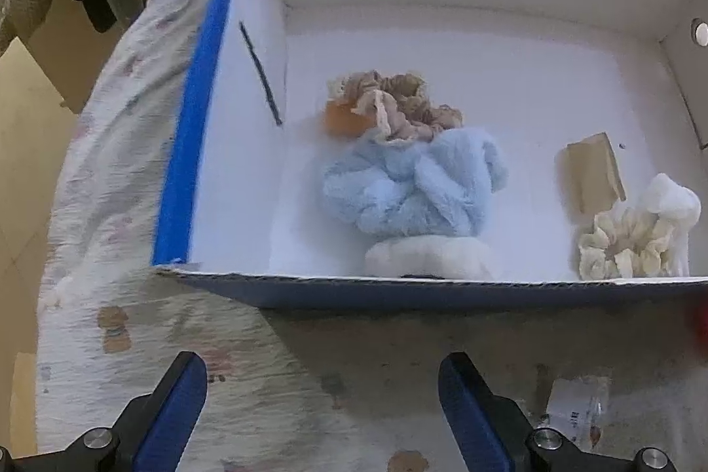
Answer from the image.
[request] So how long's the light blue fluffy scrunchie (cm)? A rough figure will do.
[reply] 9cm
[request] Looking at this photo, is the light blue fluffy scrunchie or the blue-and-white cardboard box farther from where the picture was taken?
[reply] The blue-and-white cardboard box
